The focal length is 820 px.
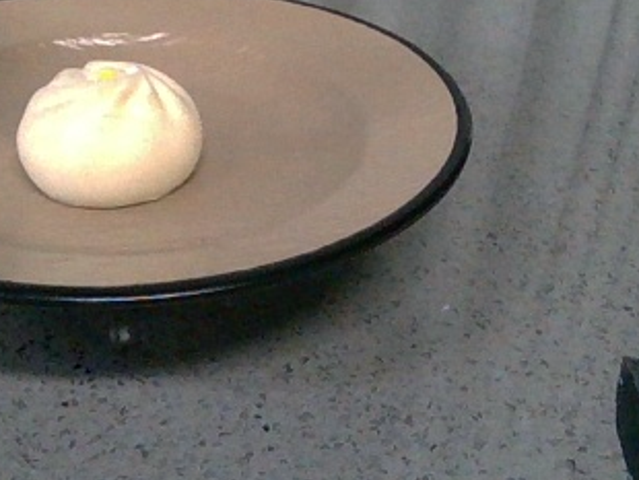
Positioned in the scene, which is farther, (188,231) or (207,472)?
(188,231)

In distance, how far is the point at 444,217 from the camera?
309mm

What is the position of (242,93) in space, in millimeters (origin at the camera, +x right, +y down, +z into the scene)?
(-31, -59, 325)

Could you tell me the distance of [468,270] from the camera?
0.283 metres

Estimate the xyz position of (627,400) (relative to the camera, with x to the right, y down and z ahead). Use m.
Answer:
(0.037, 0.019, 0.107)

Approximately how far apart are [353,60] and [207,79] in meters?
0.061

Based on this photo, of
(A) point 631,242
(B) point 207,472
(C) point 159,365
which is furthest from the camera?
(A) point 631,242

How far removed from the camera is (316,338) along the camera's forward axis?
0.801ft

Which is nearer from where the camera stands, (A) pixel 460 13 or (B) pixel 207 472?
(B) pixel 207 472

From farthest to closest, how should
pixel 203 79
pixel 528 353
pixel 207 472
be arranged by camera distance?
pixel 203 79 > pixel 528 353 > pixel 207 472

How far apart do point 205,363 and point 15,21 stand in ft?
0.594

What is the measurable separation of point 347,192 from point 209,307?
0.055 meters

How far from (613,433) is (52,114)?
0.585 feet

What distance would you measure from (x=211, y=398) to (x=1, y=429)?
5.5 cm

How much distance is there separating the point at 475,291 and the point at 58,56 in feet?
0.623

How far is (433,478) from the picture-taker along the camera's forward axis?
8.12 inches

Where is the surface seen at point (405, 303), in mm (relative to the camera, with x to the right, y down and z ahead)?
(26, 20, 263)

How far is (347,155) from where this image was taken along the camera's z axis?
0.893 ft

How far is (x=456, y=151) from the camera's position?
244 mm

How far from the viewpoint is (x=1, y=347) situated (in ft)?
0.740

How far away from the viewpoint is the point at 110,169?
0.778 feet

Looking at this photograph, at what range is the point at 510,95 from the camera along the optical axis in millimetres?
412

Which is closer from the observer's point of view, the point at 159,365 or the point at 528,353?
the point at 159,365
